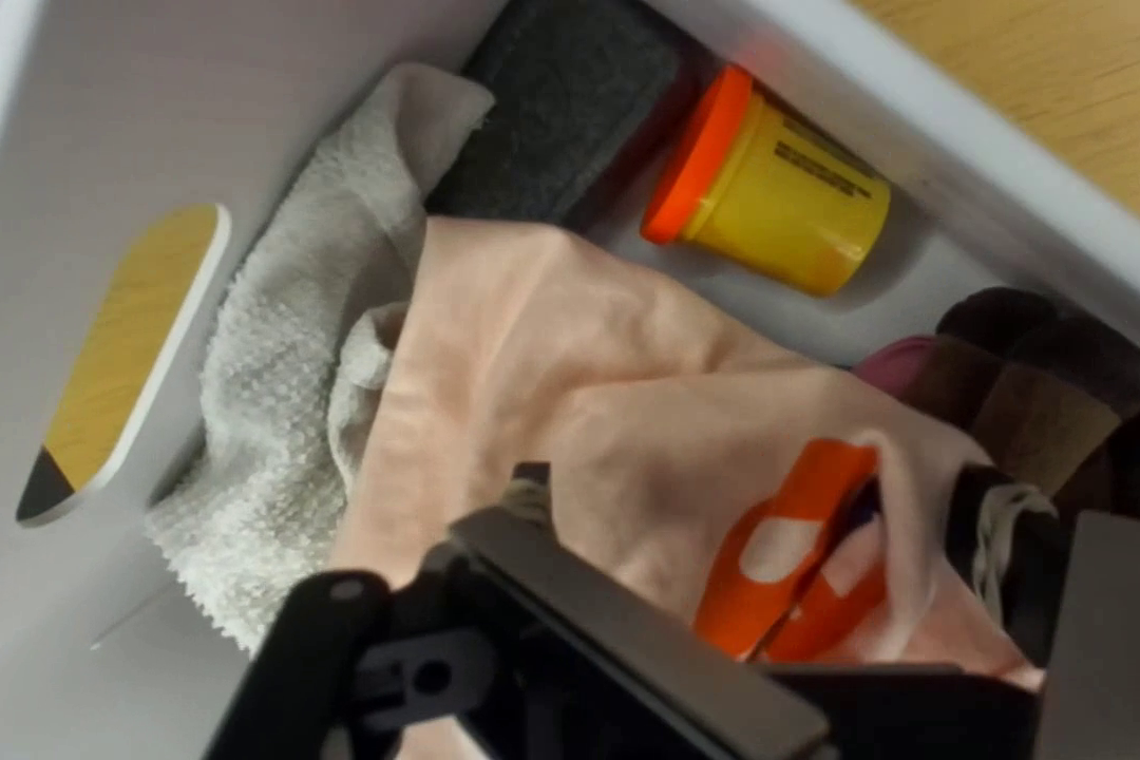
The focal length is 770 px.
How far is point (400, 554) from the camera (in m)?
0.185
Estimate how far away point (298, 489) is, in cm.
21.2
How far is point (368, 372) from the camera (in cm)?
19.8
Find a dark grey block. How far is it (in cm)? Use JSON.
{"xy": [571, 105], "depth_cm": 20.5}
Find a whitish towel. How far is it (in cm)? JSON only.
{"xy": [277, 348], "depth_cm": 20.1}
